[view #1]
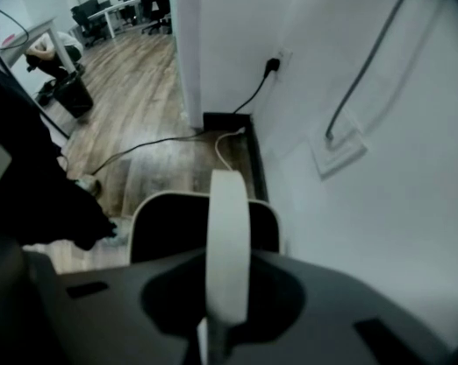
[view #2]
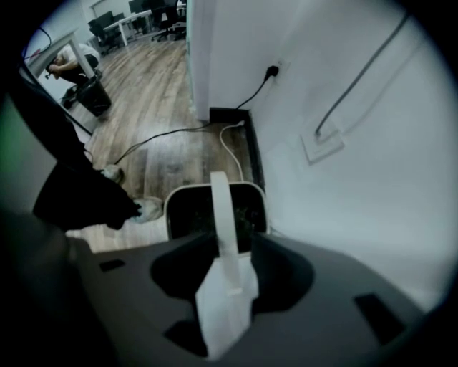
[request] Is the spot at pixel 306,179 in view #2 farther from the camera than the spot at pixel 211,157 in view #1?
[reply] no
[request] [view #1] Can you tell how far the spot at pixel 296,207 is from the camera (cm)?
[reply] 27
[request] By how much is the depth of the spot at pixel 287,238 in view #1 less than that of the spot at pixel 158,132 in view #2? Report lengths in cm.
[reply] 20
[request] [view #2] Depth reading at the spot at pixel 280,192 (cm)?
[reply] 33
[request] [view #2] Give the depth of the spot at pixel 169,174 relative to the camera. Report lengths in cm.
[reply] 46
